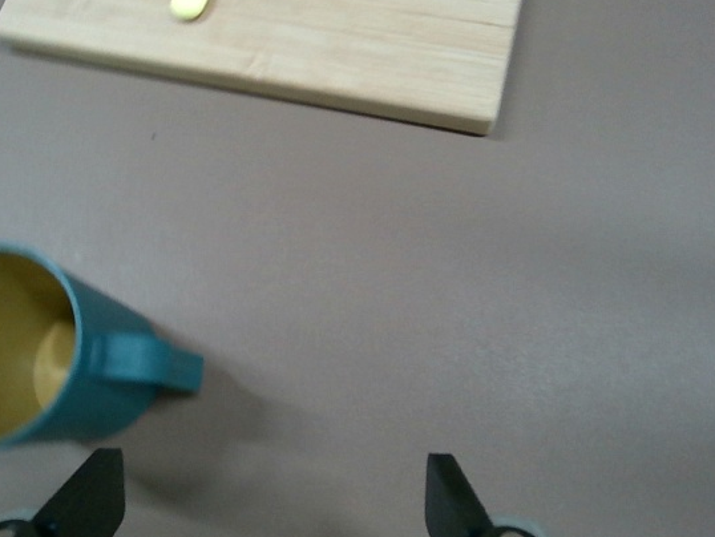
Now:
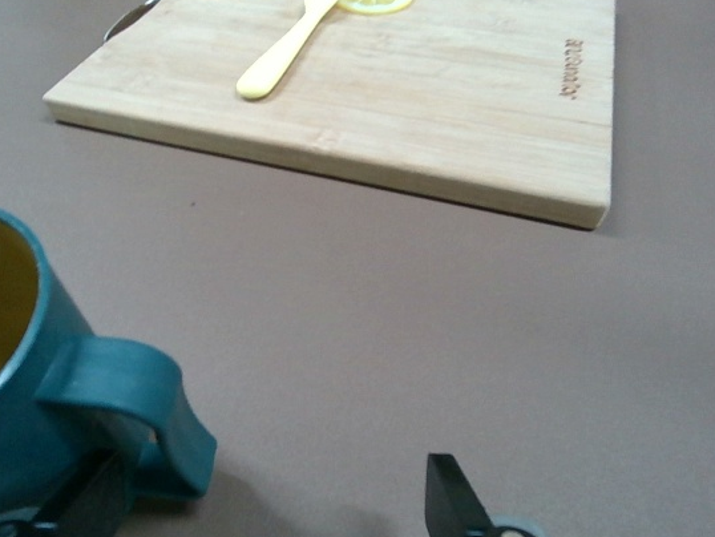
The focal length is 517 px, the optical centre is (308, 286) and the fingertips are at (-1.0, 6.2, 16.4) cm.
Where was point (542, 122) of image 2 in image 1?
[452, 27]
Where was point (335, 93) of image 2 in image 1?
[264, 4]
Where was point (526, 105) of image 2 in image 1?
[441, 6]
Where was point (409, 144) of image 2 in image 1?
[332, 64]
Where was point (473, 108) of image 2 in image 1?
[391, 13]
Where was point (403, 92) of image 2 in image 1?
out of view
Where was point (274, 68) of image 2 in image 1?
out of view
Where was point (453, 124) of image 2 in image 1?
[372, 36]
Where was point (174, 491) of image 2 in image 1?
[177, 391]
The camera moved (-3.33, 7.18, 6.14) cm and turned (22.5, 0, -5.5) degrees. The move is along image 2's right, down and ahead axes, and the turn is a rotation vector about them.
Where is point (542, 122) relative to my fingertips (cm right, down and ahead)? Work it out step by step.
Same point in image 1: (452, 27)
Lens distortion: small
With the camera's turn undone = (452, 27) rotated by (-22.5, 0, 5.5) degrees = (450, 262)
Disparity in y = 262 - 122 = 140 px
Pixels from centre = 262 - 286 = -24 px
Depth = (focal length * move down - pixels from centre * move ahead) / disparity = (517 * 7.18 - (-24) * 6.14) / 140 = (3712.06 - (-147.36)) / 140 = 3859.42 / 140 = 27.6 cm
Right of the camera = (x - centre x) * depth / focal length = (542 - 308) * 27.6 / 517 = 12.5 cm
Down from the camera = (y - centre y) * depth / focal length = (122 - 286) * 27.6 / 517 = -8.8 cm
From the fingertips = (right, down, depth) - fingertips = (12.5, -8.8, 27.6) - (-1.0, 6.2, 16.4) = (13.5, -15.0, 11.2) cm
Between the fingers? no
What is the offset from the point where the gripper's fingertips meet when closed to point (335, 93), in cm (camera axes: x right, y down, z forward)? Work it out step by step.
Same point in image 1: (264, 4)
Lens distortion: small
With the camera's turn undone = (264, 4) rotated by (-22.5, 0, 5.5) degrees = (284, 228)
Disparity in y = 228 - 93 = 135 px
Pixels from centre = 228 - 286 = -58 px
Depth = (focal length * move down - pixels from centre * move ahead) / disparity = (517 * 7.18 - (-58) * 6.14) / 135 = (3712.06 - (-356.12)) / 135 = 4068.18 / 135 = 30.1 cm
Right of the camera = (x - centre x) * depth / focal length = (335 - 308) * 30.1 / 517 = 1.6 cm
Down from the camera = (y - centre y) * depth / focal length = (93 - 286) * 30.1 / 517 = -11.2 cm
From the fingertips = (right, down, depth) - fingertips = (1.6, -11.2, 30.1) - (-1.0, 6.2, 16.4) = (2.6, -17.4, 13.7) cm
Between the fingers? no
